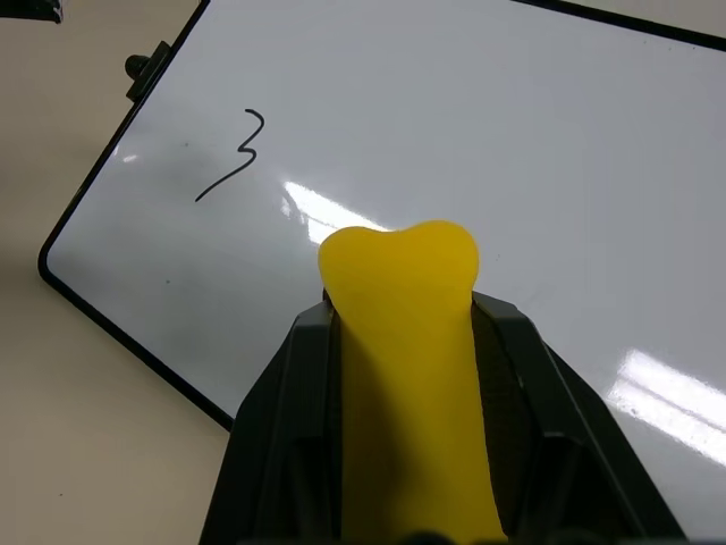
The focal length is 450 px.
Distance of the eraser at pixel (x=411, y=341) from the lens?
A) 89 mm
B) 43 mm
A
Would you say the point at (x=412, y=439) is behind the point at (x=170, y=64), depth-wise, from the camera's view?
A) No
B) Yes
A
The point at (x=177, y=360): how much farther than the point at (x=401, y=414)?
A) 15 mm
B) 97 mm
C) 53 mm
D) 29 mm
B
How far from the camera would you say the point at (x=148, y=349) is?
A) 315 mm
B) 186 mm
B
